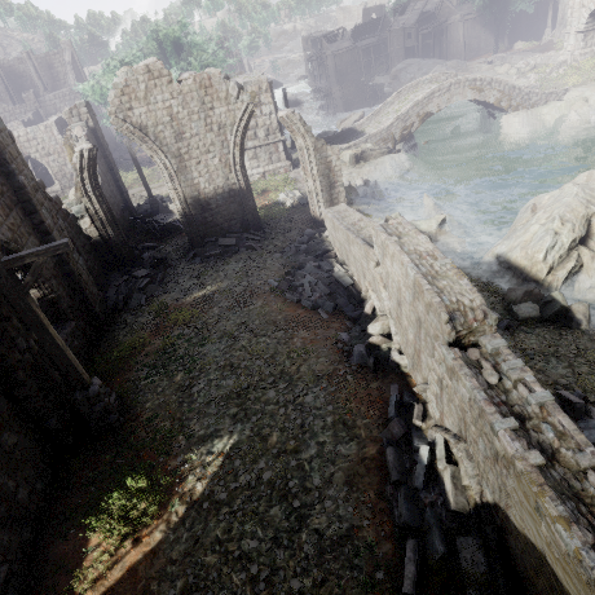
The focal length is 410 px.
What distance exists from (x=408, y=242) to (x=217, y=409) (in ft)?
19.5

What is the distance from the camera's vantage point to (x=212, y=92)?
16222 mm

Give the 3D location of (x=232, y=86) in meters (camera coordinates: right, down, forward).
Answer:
(-2.53, -8.24, 16.21)

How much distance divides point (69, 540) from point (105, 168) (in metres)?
21.5

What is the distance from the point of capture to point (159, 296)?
53.4ft

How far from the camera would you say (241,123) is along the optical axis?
668 inches

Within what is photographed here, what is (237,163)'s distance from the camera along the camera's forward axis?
697 inches

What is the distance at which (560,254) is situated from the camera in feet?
43.9

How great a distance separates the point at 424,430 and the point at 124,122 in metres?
15.1

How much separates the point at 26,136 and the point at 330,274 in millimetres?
32767

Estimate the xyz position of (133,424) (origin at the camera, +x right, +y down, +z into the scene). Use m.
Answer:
(-3.99, 3.12, 10.27)

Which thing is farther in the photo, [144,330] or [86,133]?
[86,133]

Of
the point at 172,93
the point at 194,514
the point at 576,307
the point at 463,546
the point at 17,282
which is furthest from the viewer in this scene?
the point at 172,93

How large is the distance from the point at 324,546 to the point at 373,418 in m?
2.69

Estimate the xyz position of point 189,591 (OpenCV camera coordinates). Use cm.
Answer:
(-171, 468, 665)

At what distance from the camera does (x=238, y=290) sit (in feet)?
49.7

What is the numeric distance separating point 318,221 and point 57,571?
16.2 meters

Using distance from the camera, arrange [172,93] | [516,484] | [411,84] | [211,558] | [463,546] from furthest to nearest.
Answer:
[411,84], [172,93], [211,558], [463,546], [516,484]

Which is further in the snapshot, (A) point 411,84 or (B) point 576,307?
(A) point 411,84

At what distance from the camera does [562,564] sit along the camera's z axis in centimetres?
406

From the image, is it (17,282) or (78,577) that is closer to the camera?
(78,577)

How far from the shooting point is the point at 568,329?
11431 millimetres

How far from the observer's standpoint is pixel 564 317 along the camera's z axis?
1189cm
